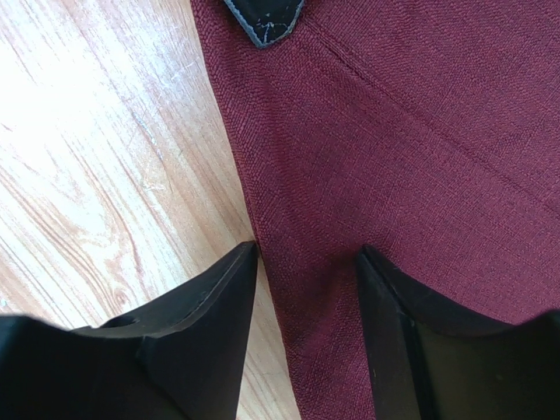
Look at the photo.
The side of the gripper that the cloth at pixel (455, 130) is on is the right.
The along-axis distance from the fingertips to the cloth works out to 4 cm.
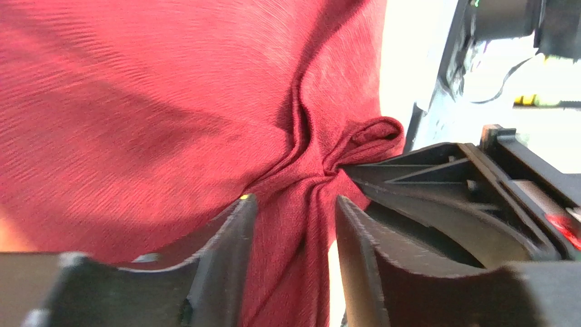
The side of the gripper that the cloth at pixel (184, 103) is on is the left.
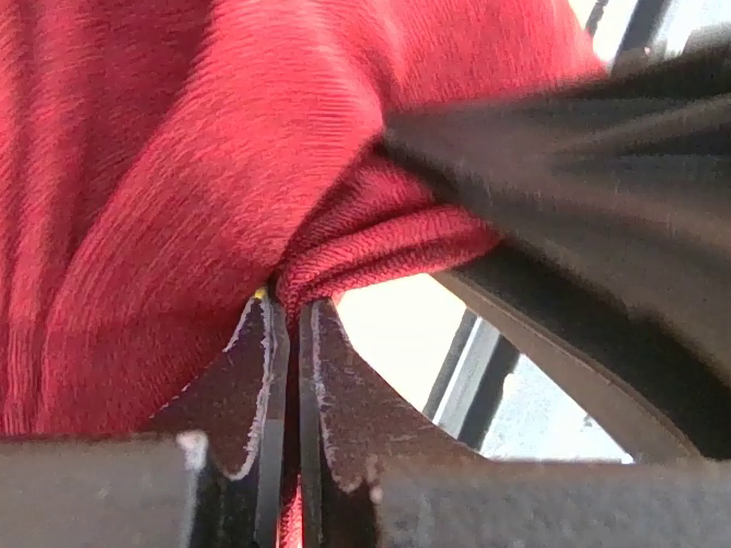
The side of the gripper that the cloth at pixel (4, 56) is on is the left.
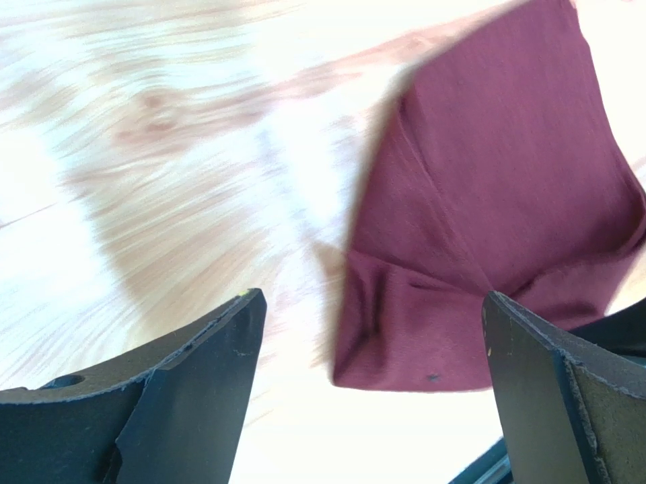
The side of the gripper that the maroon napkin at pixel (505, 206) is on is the right.
